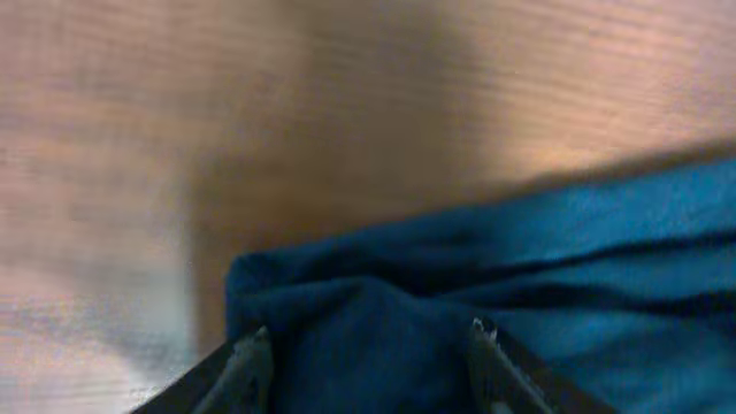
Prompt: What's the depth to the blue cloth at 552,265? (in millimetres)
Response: Approximately 120mm.

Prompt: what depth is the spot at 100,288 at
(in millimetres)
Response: Approximately 99mm.

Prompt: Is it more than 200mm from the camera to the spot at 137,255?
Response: No.

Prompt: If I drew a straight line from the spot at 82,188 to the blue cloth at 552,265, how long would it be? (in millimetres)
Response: Approximately 138mm.

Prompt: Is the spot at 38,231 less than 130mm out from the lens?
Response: Yes.

